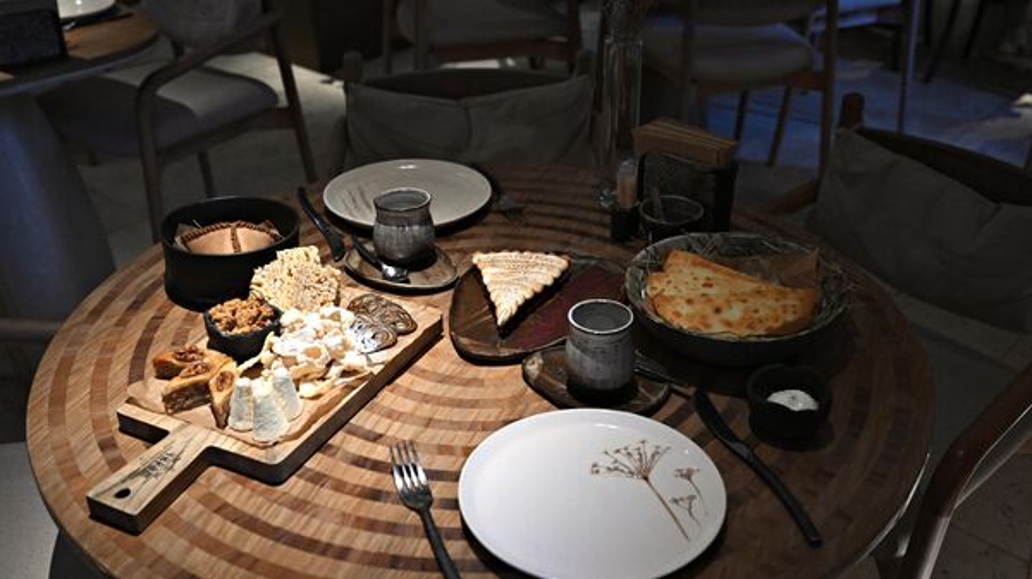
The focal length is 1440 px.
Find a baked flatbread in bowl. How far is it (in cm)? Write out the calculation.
Position in the image: (735, 296)
Edges: (625, 287), (847, 303)
Size in pixels = sqrt((847 - 625)**2 + (303 - 287)**2) = 223 px
Actual size ~ 27.6 cm
Distance = focal length * actual size / size in pixels = 1440 * 27.6 / 223 = 178.2 cm
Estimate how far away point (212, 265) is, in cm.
183.7
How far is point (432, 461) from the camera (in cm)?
162.1
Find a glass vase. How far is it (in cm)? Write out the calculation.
Position in the image: (620, 107)
Edges: (609, 203), (626, 38)
Size in pixels = sqrt((626 - 609)**2 + (203 - 38)**2) = 166 px
Actual size ~ 25.3 cm
Distance = focal length * actual size / size in pixels = 1440 * 25.3 / 166 = 219.5 cm
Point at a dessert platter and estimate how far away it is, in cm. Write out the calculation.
Position in the image: (258, 382)
Edges: (86, 499), (393, 299)
Size in pixels = sqrt((393 - 86)**2 + (499 - 299)**2) = 366 px
Actual size ~ 42.8 cm
Distance = focal length * actual size / size in pixels = 1440 * 42.8 / 366 = 168.4 cm
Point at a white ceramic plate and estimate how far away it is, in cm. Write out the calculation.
Position in the image: (408, 174)
Edges: (324, 191), (489, 188)
Size in pixels = sqrt((489 - 324)**2 + (191 - 188)**2) = 165 px
Actual size ~ 24.9 cm
Distance = focal length * actual size / size in pixels = 1440 * 24.9 / 165 = 217.3 cm
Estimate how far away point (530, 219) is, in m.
2.110
